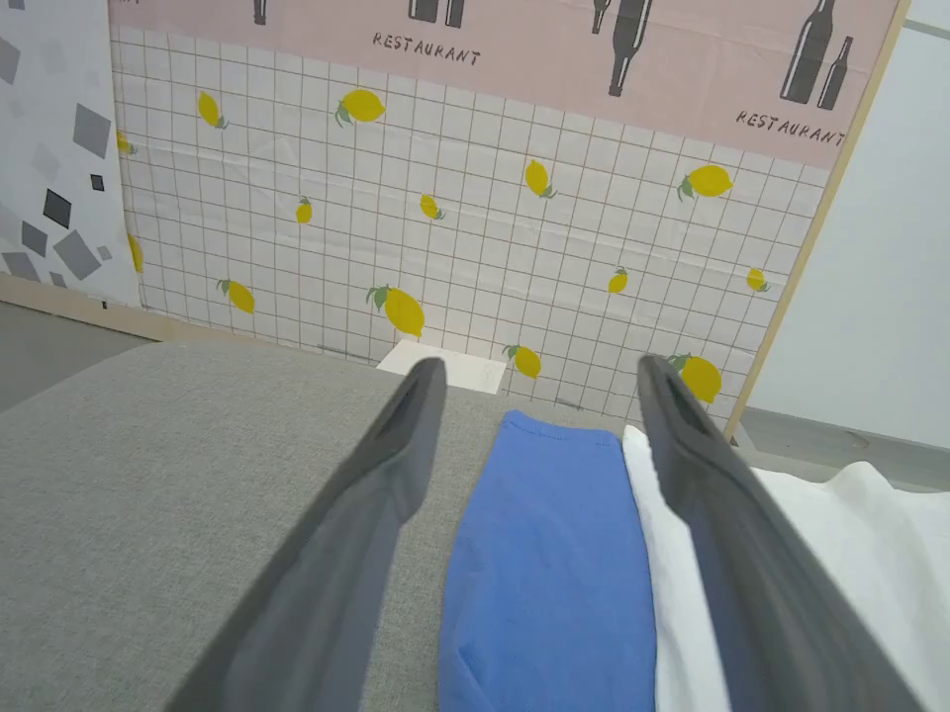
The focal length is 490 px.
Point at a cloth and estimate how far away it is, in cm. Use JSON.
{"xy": [547, 626], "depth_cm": 24.6}
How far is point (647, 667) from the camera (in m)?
0.23
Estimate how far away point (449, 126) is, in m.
0.83
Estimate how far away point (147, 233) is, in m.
0.98
